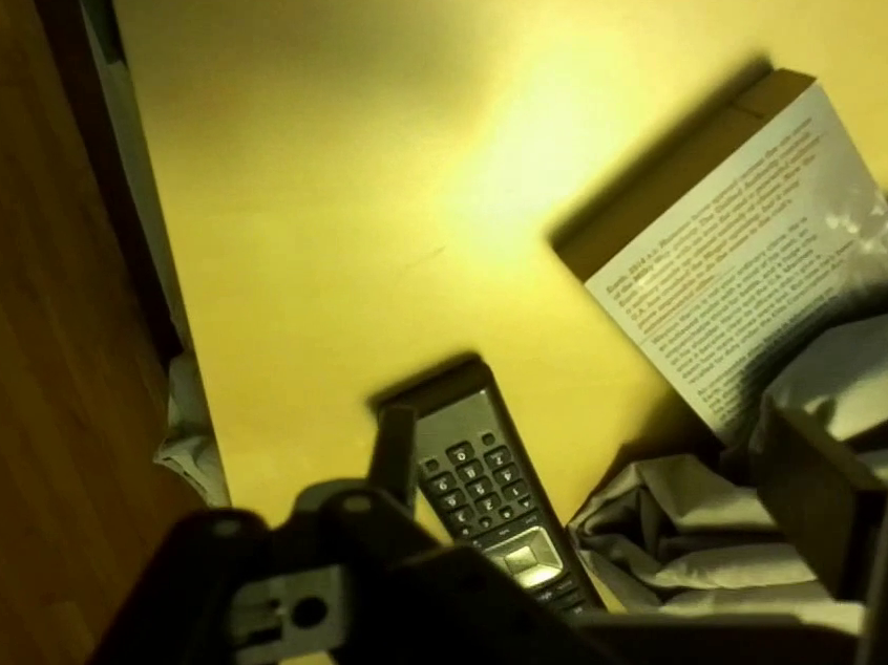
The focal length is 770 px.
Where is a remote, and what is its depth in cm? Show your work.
Pixel: (477, 479)
Opposite edges: (444, 525), (538, 481)
Apparent span = √((538 - 444)² + (525 - 481)²) = 104 px
Real span ≈ 4.5 cm
Distance = focal length × real span / apparent span = 770 × 4.5 / 104 = 33.3 cm
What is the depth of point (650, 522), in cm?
36.0
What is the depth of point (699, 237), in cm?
28.4
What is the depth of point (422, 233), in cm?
29.7
